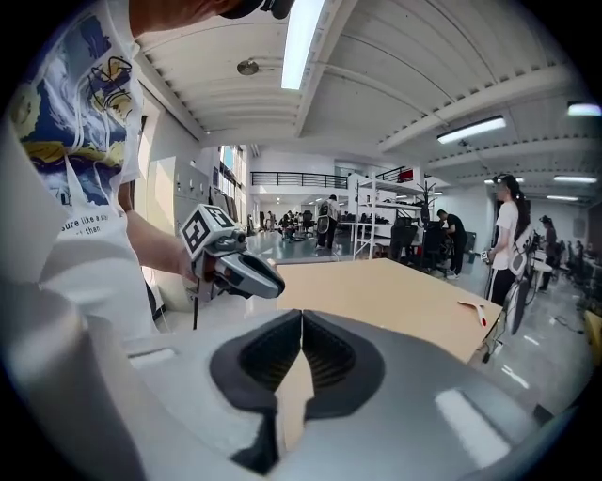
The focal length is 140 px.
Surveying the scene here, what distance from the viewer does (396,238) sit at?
5.609ft

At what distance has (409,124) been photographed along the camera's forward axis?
55.82 inches

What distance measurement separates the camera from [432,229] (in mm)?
1595

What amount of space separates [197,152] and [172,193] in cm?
132.1

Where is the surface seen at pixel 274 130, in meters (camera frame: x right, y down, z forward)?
(-0.421, -1.678, 1.831)

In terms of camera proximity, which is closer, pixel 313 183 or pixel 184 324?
pixel 184 324

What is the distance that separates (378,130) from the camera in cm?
173.3

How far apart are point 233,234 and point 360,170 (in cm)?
606.2

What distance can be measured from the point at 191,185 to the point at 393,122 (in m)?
2.749

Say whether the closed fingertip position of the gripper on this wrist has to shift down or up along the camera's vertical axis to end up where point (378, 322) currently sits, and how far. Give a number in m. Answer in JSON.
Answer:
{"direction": "down", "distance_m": 0.218}

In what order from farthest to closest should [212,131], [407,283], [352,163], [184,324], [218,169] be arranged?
[352,163], [218,169], [212,131], [184,324], [407,283]

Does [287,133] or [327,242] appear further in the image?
[327,242]

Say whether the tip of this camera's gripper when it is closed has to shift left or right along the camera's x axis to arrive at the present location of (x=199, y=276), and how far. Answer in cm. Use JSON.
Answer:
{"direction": "left", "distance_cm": 15.1}

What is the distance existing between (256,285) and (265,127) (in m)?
2.457

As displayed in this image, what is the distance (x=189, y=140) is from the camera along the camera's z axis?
145.5cm

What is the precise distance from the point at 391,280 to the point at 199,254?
84.3 centimetres

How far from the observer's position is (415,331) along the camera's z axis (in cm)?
31.8

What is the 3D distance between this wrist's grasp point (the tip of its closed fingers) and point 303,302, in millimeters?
471

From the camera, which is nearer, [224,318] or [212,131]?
[224,318]

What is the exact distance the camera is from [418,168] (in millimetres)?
2438

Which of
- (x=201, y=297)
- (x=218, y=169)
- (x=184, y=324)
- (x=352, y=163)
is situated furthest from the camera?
(x=352, y=163)

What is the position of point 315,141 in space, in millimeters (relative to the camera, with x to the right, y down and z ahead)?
(222, -1583, 2007)

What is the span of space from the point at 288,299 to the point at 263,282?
40.3cm

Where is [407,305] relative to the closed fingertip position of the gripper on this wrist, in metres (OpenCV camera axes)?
(0.423, 0.207, 0.345)

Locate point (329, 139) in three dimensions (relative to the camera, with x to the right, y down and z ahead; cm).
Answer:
(45.9, -165.1, 202.7)

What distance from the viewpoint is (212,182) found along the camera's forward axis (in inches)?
93.36

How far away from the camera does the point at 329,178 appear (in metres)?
5.027
